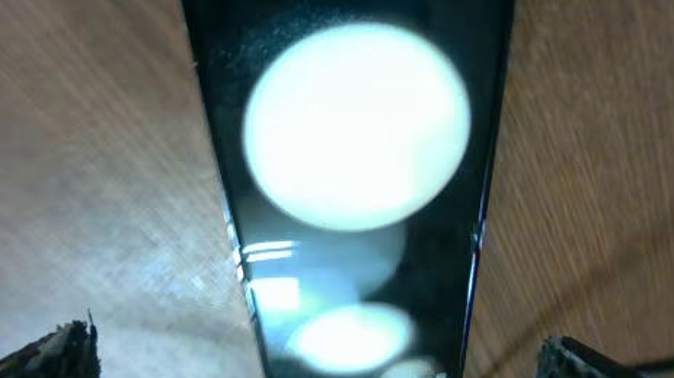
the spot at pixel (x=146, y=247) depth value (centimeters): 14
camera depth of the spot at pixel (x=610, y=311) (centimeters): 18
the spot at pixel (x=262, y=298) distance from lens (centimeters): 14
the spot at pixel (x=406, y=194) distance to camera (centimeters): 13
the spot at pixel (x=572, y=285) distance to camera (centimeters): 17
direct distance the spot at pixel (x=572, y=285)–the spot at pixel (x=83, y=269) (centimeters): 16
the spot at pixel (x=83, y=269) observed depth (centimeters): 14
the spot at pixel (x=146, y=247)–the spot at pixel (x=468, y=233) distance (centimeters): 9
